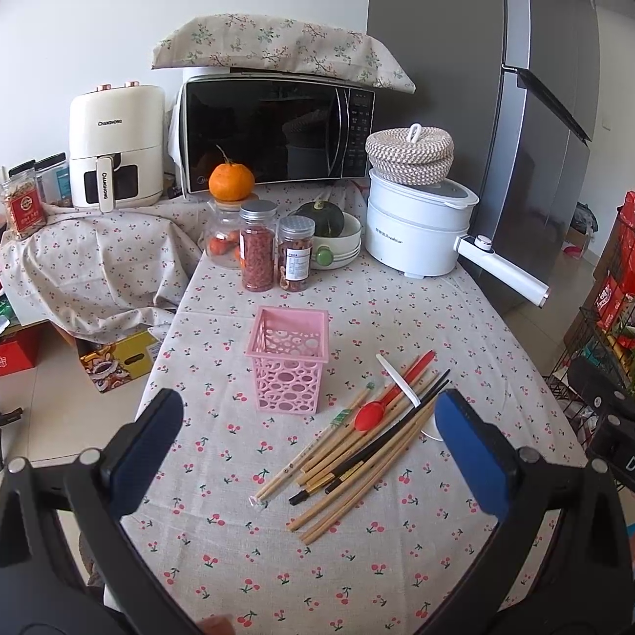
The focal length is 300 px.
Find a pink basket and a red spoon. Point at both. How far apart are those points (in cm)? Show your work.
Pink basket: pixel (289, 340), depth ≈ 35.0 cm
Red spoon: pixel (368, 417), depth ≈ 32.1 cm
Difference in the image plane ≈ 12.5 cm
Depth difference = 35.0 - 32.1 = 2.9 cm
Total distance = √(difference in the image plane² + depth difference²) = √(12.5² + 2.9²) = 12.8 cm
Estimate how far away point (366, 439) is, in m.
0.304
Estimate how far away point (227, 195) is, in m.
0.491
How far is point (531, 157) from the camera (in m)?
0.518
